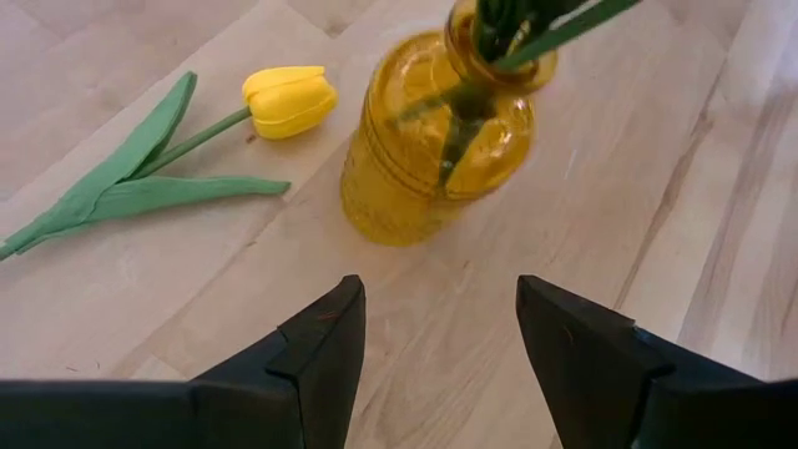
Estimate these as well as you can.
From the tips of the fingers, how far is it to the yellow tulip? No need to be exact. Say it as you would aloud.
thirteen centimetres

